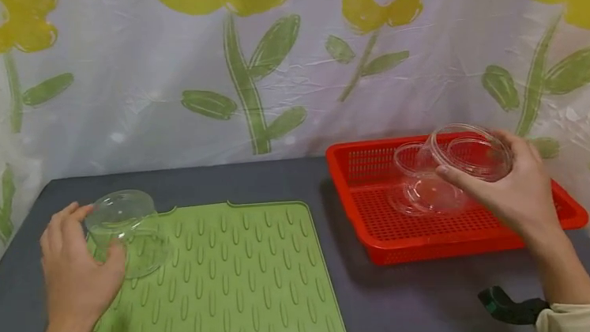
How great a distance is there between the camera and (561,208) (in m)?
0.603

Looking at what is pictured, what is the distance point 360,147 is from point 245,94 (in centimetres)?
25.3

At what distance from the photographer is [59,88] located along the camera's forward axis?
63.5 cm

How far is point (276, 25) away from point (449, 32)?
1.104ft

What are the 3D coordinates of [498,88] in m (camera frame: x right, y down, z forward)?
(0.434, -0.184, 0.823)

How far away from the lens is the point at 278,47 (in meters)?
0.675

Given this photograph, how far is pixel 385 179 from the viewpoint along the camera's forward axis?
0.766m

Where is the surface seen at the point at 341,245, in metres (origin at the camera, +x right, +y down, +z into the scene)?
(0.079, 0.151, 0.670)

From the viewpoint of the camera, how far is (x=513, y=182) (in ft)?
1.393

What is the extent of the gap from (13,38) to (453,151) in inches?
29.84

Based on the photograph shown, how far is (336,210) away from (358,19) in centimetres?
38.4

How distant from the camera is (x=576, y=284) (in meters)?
0.378

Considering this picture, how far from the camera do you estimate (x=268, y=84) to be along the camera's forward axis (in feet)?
2.389

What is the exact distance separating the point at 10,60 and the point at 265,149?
48.6 cm

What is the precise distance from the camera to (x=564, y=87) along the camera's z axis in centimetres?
67.7

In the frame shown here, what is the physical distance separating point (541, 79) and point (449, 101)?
16.9 cm

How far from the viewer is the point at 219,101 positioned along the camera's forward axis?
28.68 inches

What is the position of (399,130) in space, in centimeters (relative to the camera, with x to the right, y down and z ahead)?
(23.4, -9.0, 86.1)
